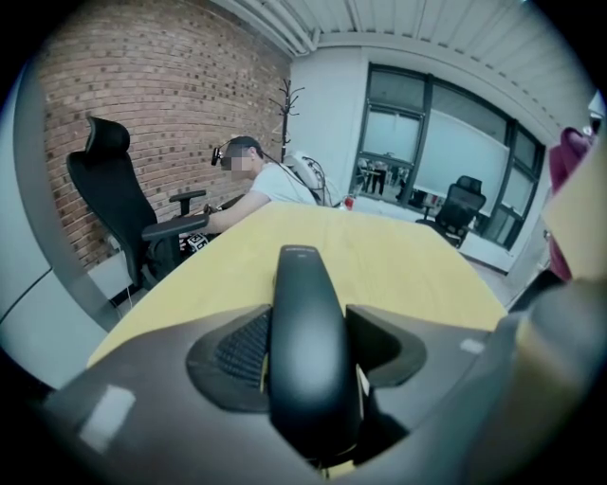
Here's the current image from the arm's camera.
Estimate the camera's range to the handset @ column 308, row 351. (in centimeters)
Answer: Maybe 8 centimeters.
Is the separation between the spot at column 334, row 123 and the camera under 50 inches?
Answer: Nope.
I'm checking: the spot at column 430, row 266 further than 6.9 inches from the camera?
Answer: Yep.
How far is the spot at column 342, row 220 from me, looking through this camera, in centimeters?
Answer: The spot at column 342, row 220 sits about 39 centimeters away.
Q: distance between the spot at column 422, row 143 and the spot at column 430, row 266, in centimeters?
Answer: 228 centimeters
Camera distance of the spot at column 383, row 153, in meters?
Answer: It's 1.78 meters away.
